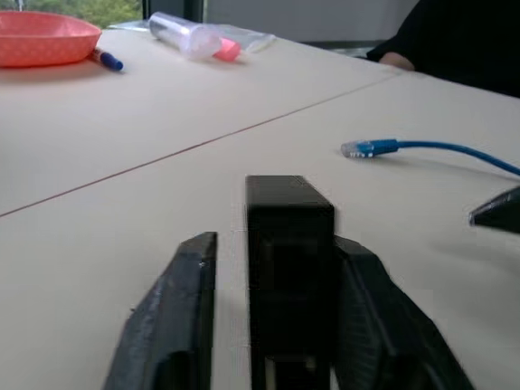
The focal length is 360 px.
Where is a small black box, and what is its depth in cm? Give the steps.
Position in the image: (290, 299)
Edge pixels: (248, 303), (335, 301)
Apparent span = √((335 - 248)² + (303 - 301)²) = 87 px
Actual span ≈ 1.9 cm
Depth = focal length · actual span / apparent span = 360 · 1.9 / 87 = 7.9 cm
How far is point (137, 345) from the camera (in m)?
0.062
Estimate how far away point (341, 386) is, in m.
0.076
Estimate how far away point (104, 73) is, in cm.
40.9
